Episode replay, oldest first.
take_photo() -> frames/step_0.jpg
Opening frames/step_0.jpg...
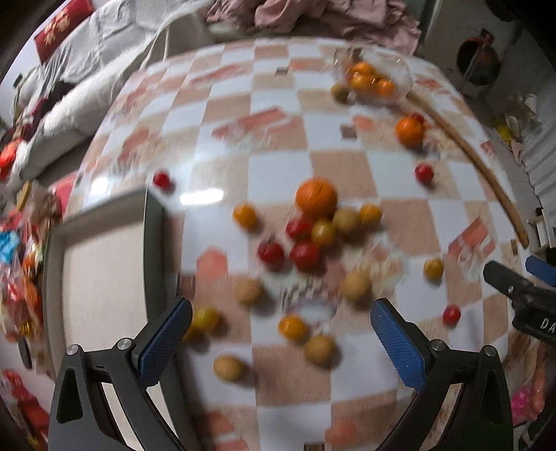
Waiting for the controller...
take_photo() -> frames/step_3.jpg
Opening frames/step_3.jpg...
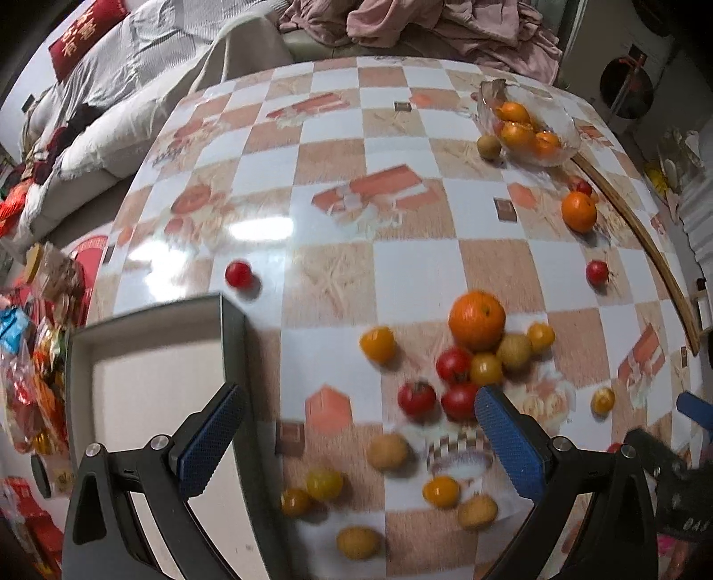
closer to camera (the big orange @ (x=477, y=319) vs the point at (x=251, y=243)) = The big orange @ (x=477, y=319)
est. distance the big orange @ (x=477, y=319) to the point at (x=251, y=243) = 17.6cm
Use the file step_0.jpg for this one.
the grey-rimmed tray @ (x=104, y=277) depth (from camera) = 17.8cm
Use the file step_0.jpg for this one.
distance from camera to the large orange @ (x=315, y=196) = 17.1cm
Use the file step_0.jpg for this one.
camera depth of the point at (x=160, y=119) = 25.3cm
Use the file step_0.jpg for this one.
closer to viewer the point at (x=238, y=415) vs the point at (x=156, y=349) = The point at (x=156, y=349)
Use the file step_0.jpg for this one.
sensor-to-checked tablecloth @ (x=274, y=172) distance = 21.1cm
